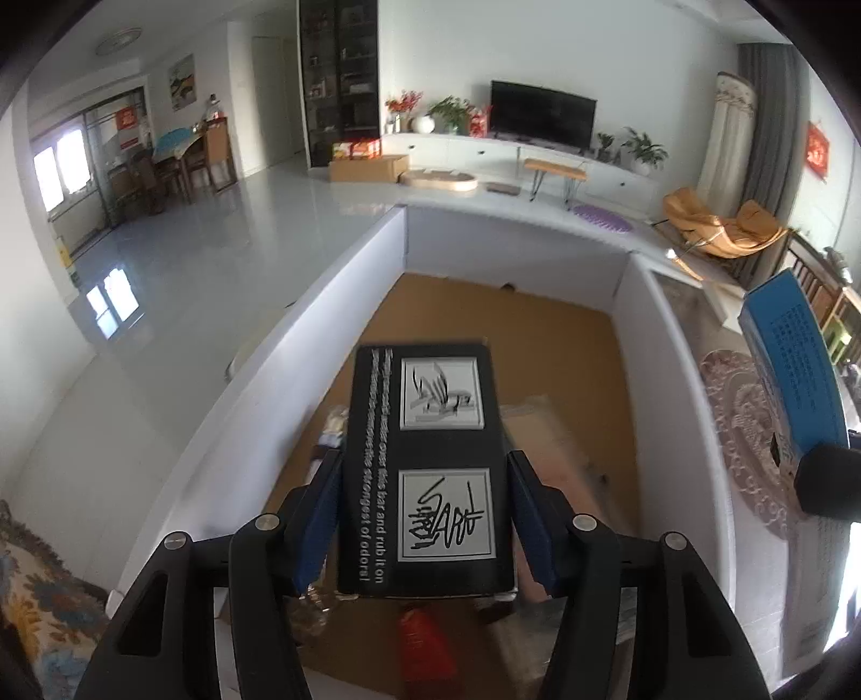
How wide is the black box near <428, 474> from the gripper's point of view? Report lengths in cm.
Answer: Just about 5.1cm.
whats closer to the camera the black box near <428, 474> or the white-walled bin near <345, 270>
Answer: The black box, it seems.
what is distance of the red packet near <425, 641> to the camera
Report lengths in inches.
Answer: Close to 6.1in.
